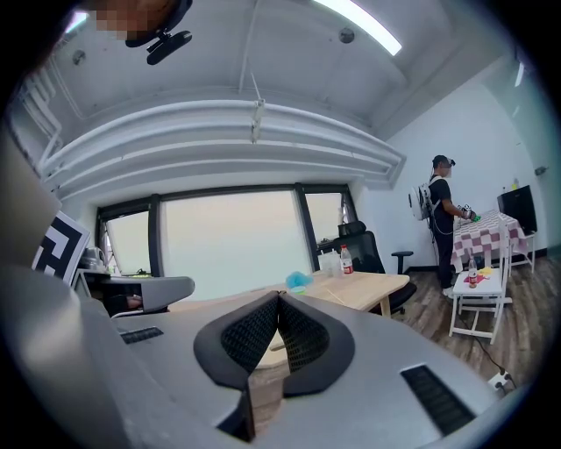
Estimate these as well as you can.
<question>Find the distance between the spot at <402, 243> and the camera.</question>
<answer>That's 1.88 meters.</answer>
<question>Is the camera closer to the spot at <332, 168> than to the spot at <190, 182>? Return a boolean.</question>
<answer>false</answer>
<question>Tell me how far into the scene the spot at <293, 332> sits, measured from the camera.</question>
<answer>Roughly 0.08 meters from the viewpoint.</answer>
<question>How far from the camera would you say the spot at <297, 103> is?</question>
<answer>Maybe 1.57 meters.</answer>
